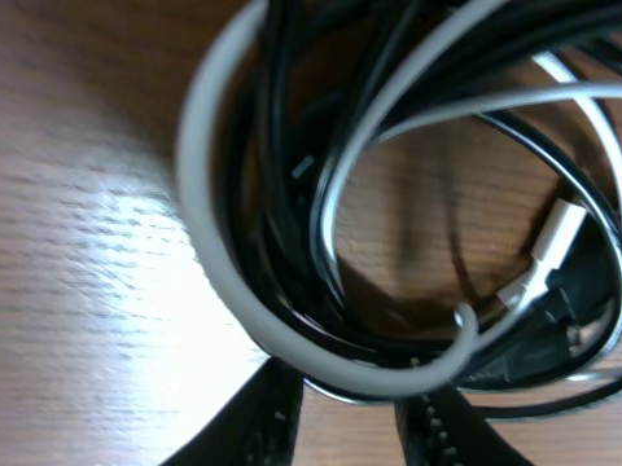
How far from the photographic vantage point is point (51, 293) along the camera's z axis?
9.8cm

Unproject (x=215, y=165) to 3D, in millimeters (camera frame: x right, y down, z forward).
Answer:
(-18, -13, 82)

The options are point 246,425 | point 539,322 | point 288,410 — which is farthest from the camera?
point 539,322

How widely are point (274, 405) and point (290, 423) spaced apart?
0.013m

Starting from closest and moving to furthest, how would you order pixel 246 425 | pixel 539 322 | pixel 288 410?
1. pixel 246 425
2. pixel 288 410
3. pixel 539 322

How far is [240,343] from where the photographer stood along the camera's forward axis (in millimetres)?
115

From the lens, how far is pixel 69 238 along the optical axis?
91 mm

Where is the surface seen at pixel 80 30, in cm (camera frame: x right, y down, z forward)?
(-3.7, -3.3, 7.1)

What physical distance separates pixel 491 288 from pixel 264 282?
0.221ft

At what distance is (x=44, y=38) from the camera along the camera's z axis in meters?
0.071

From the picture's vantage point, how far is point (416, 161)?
0.092 m

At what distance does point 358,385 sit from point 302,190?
3.9cm

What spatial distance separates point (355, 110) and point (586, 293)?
0.086 meters

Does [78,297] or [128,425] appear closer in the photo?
[78,297]

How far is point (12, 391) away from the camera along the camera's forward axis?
4.42 inches

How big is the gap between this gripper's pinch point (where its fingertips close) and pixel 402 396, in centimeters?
1.8

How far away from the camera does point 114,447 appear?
0.131 metres

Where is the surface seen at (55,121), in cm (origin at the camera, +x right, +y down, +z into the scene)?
(-4.5, -2.0, 7.8)

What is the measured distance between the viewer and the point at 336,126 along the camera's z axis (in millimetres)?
79

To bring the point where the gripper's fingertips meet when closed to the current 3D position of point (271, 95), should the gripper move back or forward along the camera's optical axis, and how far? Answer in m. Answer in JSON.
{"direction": "back", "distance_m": 0.021}

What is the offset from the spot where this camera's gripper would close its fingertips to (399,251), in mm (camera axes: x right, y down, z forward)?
(15, -29, 11)

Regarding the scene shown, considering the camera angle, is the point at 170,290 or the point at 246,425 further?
the point at 170,290

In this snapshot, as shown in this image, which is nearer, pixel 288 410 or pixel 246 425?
pixel 246 425

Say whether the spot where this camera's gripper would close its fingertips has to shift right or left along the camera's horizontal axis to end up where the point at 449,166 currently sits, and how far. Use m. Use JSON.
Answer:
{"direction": "right", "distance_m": 0.024}

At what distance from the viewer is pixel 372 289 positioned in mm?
111

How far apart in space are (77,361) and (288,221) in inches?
2.72
